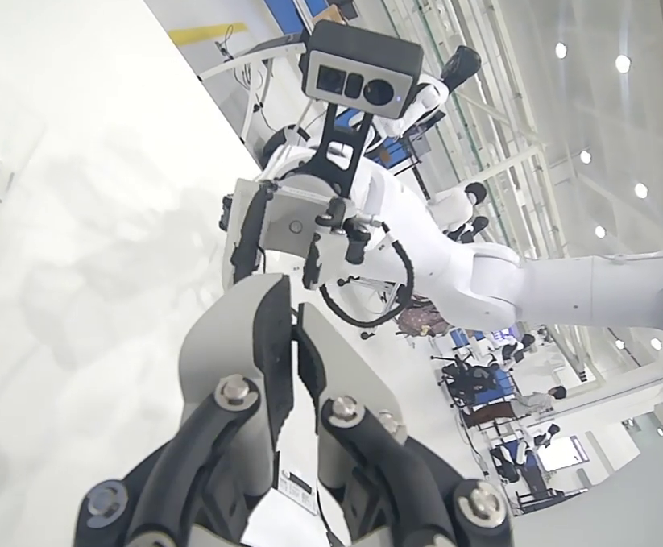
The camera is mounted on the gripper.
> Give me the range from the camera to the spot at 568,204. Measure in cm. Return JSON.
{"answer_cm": 589.8}
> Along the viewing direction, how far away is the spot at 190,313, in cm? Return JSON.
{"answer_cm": 33.2}
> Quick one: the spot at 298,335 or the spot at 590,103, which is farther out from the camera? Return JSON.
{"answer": "spot at 590,103"}
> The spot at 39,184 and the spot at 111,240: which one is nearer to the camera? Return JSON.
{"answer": "spot at 39,184"}
